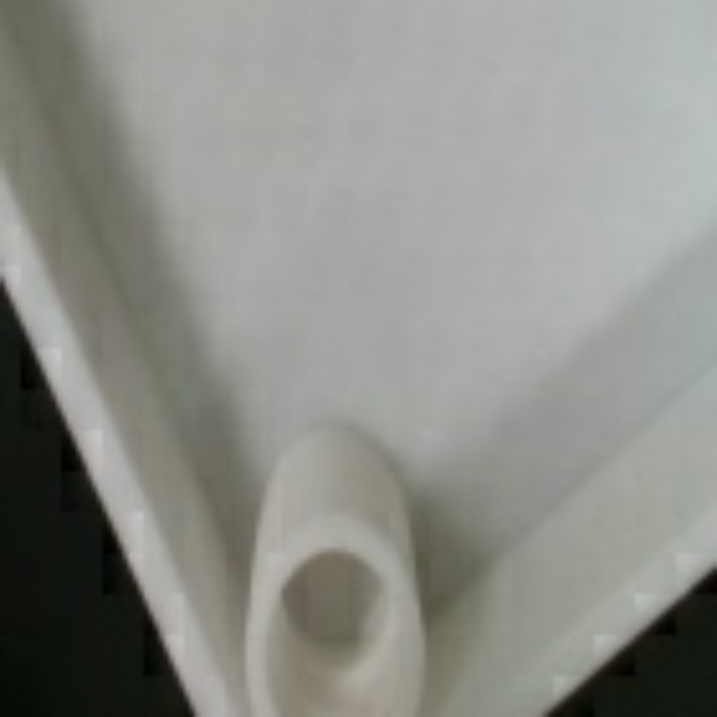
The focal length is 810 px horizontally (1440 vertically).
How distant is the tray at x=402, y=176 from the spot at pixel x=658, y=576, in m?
approx. 0.061 m

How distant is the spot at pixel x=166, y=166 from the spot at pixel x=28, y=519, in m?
approx. 0.053 m

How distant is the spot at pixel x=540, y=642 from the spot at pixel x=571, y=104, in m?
approx. 0.057 m

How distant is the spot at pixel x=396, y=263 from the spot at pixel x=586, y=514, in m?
approx. 0.047 m

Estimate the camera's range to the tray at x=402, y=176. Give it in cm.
approx. 15.6 cm

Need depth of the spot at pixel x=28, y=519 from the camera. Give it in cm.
approx. 16.6 cm

